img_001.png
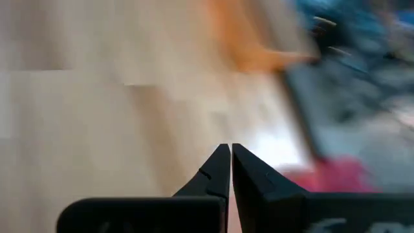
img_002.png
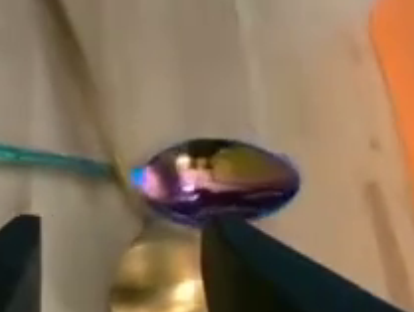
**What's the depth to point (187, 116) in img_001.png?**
24.7 centimeters

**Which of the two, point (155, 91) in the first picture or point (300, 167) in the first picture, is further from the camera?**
point (300, 167) in the first picture

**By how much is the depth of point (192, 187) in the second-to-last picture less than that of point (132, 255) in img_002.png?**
15.7 centimeters

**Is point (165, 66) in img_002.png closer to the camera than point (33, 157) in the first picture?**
nope

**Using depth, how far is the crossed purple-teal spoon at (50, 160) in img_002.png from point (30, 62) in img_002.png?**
4.1 centimeters

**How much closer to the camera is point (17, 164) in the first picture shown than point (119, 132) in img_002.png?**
10.1 centimeters

